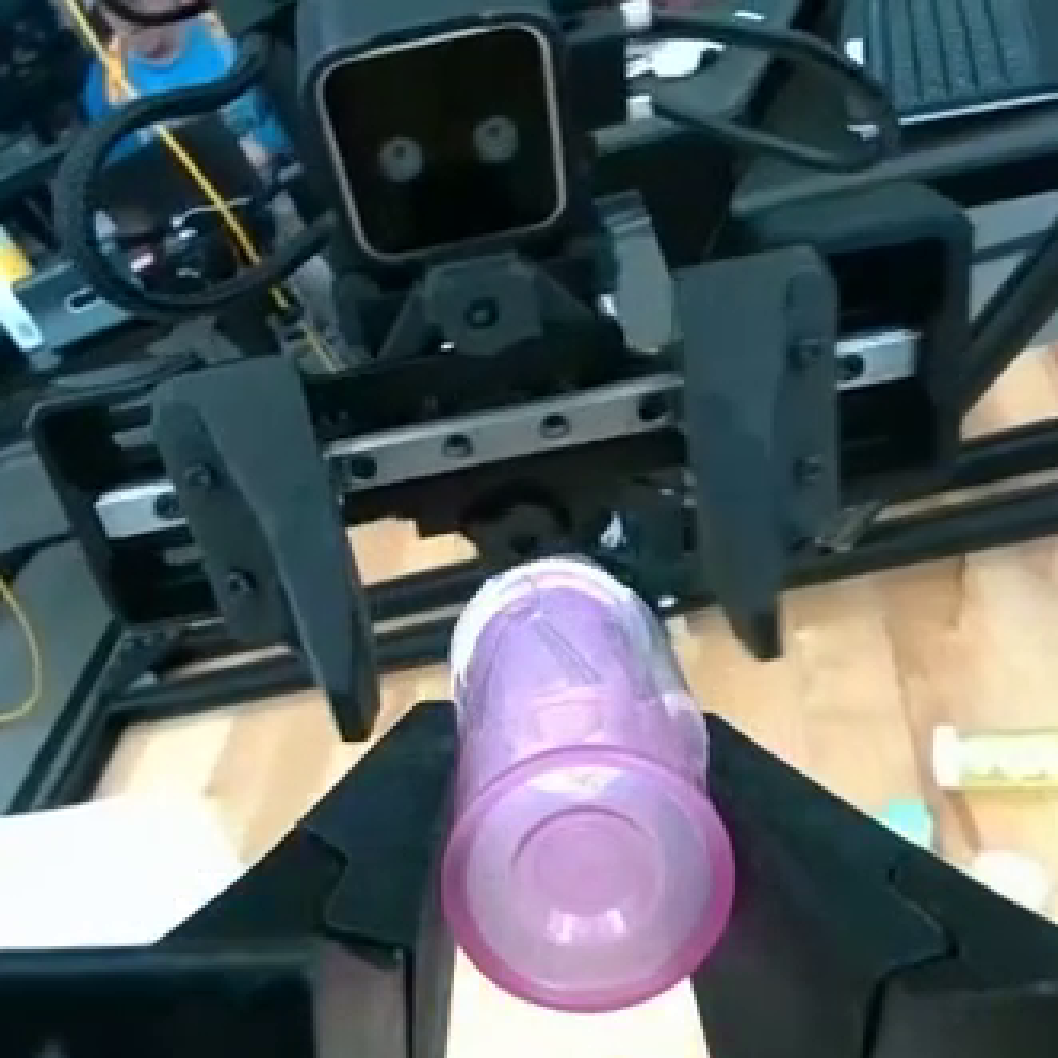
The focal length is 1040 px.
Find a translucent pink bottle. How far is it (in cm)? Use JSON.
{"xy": [589, 864], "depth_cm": 7.8}
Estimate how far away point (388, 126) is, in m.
0.197
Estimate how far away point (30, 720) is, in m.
2.600
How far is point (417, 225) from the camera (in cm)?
21.0
